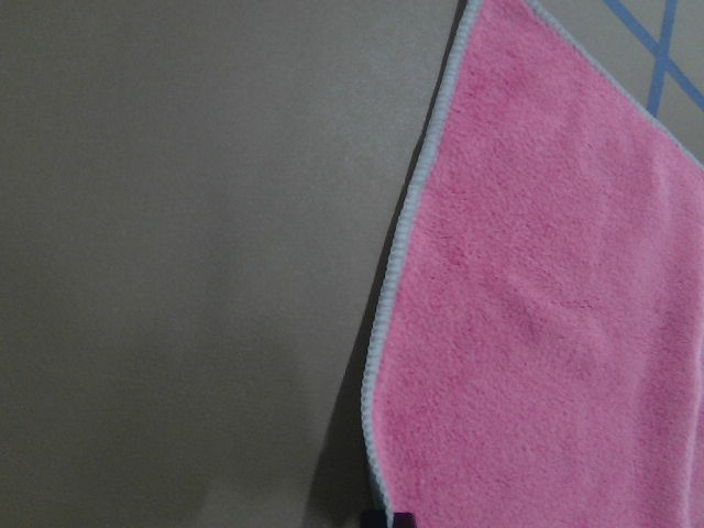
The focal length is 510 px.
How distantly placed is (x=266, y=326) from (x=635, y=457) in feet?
0.615

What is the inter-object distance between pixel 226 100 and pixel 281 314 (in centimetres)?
6.9

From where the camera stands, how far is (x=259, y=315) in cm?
15.8

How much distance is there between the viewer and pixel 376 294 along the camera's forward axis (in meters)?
0.180

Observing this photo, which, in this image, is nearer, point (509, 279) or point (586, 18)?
point (509, 279)

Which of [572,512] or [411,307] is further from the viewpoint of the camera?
[572,512]

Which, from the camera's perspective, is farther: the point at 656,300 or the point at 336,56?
the point at 656,300

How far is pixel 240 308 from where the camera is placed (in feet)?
0.510

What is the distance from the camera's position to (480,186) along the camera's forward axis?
205 millimetres

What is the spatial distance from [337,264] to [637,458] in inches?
6.88

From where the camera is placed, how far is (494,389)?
0.197 meters

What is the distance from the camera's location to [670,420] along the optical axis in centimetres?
24.9

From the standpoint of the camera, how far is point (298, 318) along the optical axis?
164mm

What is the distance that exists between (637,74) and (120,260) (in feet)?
0.903

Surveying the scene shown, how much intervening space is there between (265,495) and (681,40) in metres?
0.336

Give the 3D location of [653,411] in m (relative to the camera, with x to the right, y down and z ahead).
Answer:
(0.145, 0.070, 0.244)

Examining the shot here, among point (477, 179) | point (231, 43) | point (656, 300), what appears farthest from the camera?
point (656, 300)

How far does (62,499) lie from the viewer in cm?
12.8

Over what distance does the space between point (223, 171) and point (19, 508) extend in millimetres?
103

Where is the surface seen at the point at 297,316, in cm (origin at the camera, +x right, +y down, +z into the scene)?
(-1.8, 1.6, 16.4)

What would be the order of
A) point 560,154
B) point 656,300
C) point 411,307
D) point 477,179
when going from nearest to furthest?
point 411,307, point 477,179, point 560,154, point 656,300

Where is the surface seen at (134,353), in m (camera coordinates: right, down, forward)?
(-0.059, 0.024, 0.140)

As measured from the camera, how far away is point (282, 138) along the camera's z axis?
0.167m
